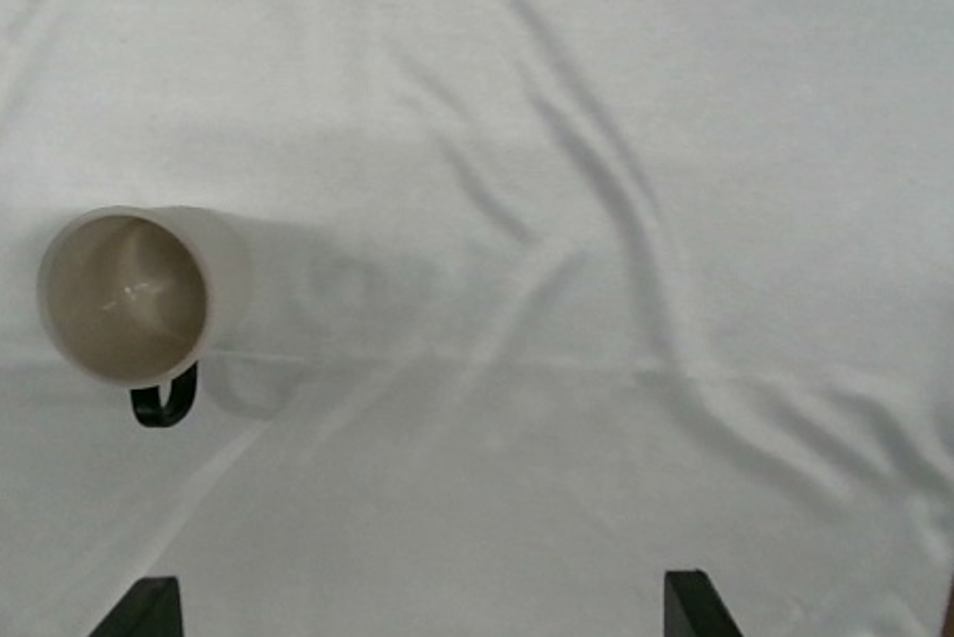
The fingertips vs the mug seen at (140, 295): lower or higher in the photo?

lower

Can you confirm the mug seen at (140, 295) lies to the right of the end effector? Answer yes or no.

no

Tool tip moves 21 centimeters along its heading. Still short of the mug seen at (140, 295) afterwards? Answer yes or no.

yes

